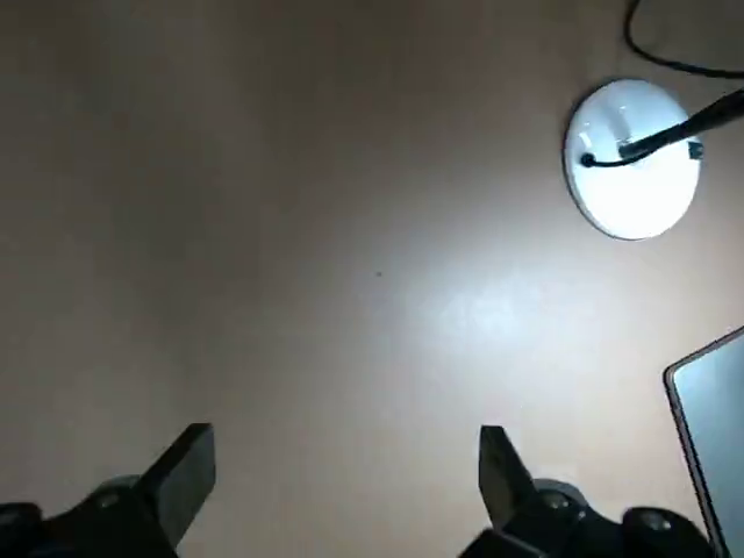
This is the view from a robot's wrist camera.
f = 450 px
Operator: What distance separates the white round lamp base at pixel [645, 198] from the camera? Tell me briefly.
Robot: That's 0.399 metres.
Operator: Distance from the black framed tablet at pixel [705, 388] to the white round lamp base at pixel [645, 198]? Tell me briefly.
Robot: Best guess: 0.191 metres.
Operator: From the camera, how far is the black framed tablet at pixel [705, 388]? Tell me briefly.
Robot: Depth: 0.423 metres.
